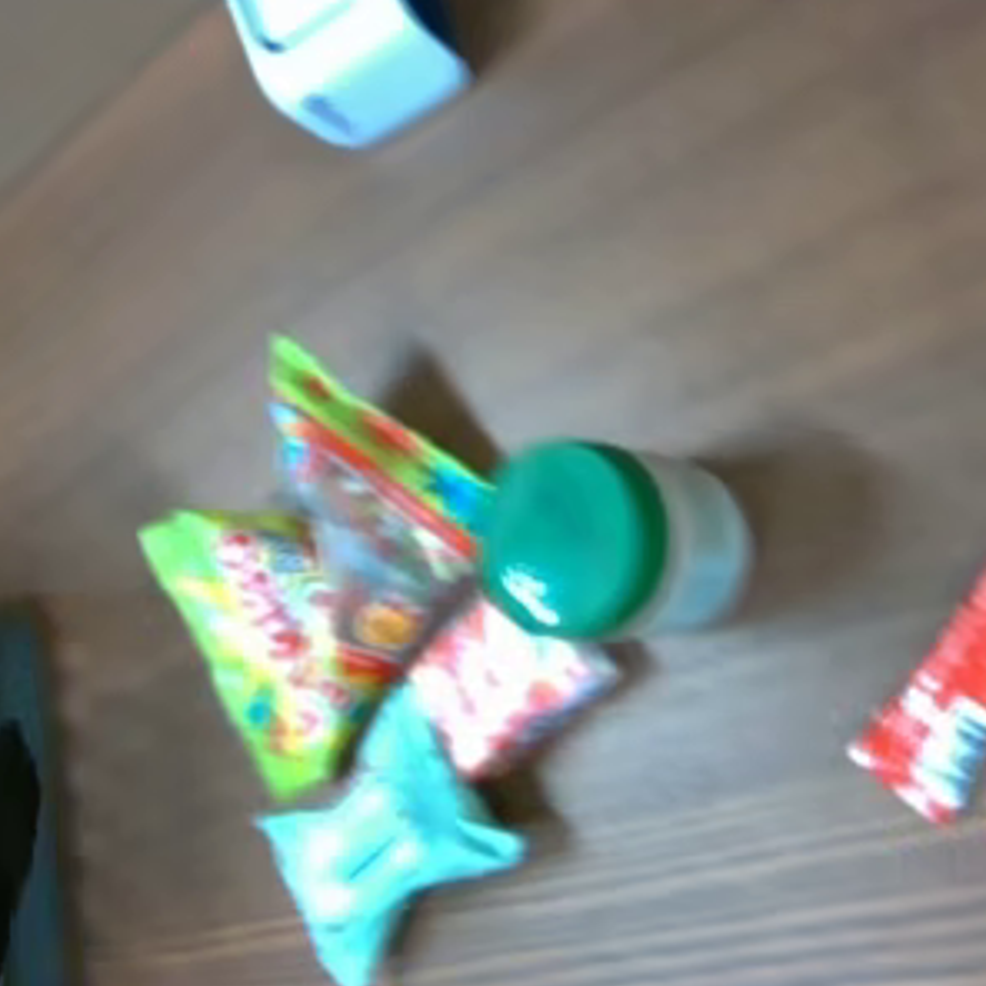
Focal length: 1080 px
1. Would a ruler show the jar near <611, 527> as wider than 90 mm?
no
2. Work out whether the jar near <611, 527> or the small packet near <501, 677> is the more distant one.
The small packet is the farther one.
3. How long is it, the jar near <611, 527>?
Around 97 mm, longest side.
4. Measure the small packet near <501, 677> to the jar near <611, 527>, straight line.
I'd say 114 mm.
